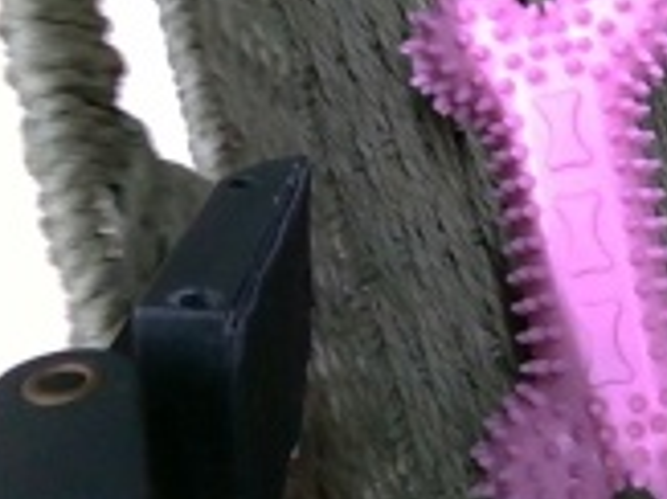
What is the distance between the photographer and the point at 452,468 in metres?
0.198

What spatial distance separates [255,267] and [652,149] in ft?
0.449

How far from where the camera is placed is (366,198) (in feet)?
0.679

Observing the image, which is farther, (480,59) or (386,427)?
(386,427)

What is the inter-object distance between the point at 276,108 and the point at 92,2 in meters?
0.081

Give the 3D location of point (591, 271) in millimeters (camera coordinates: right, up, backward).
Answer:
(48, -4, -164)

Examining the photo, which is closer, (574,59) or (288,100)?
(574,59)

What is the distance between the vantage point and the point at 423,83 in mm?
183

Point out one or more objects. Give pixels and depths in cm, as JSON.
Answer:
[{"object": "pink spiky bone-shaped toy", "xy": [583, 263], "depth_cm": 16.4}]

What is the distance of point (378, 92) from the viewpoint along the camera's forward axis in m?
0.207

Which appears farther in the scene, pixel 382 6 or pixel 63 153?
pixel 382 6

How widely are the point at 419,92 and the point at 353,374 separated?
0.219ft

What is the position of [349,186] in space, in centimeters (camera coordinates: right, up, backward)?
(0.4, 1.5, -20.9)

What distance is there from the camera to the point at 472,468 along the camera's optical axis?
0.649 feet

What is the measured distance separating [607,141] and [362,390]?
7.1 cm

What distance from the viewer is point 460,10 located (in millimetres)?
174

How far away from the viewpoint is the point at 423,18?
180mm

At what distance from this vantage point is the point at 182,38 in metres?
0.148
